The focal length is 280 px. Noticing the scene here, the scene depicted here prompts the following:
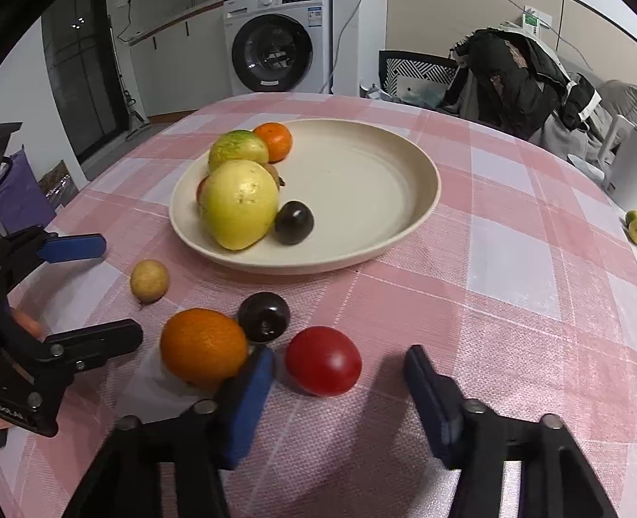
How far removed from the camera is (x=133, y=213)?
23.2 cm

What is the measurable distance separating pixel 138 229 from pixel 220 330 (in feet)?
0.57

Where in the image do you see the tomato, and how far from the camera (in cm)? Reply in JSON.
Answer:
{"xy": [323, 366], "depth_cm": 10.3}

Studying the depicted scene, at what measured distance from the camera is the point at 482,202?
0.684 feet

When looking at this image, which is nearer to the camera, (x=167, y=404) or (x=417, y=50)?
(x=167, y=404)

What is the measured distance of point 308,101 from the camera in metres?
0.42

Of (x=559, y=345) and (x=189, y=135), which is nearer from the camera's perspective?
(x=559, y=345)

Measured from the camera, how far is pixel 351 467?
92mm

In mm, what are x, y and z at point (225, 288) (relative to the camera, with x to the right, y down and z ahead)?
(-56, 17, 162)

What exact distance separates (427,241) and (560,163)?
1.136 ft

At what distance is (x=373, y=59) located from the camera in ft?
5.44

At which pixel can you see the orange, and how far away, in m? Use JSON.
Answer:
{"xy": [204, 347], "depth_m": 0.097}

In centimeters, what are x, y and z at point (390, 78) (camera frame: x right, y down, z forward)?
(58.9, -160.4, 203.5)

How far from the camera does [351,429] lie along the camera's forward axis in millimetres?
104

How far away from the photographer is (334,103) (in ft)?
1.33

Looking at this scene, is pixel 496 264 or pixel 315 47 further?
pixel 315 47

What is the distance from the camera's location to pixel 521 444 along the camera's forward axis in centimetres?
5.1

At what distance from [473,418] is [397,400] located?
0.05 meters

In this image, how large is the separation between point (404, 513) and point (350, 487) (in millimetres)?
27
